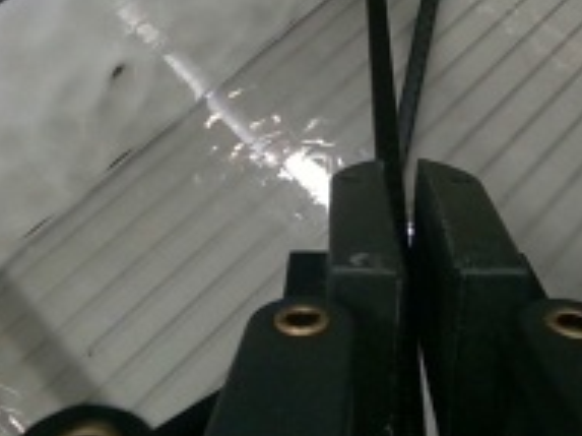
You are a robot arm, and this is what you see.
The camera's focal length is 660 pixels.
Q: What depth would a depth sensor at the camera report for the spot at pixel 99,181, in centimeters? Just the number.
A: 19.9
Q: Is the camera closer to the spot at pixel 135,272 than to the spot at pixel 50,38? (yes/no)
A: No.
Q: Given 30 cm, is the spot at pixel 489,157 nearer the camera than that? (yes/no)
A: Yes.
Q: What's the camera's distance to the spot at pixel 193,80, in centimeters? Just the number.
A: 19.8
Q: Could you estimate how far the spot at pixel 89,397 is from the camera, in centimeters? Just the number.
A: 17.7
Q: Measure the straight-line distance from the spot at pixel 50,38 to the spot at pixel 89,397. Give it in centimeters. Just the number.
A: 9.0
